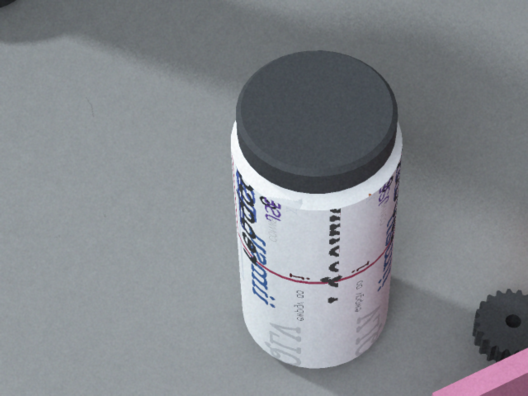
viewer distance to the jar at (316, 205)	534 millimeters.
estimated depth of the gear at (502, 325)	637 millimeters.
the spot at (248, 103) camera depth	540 millimeters.
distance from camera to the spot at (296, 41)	757 millimeters.
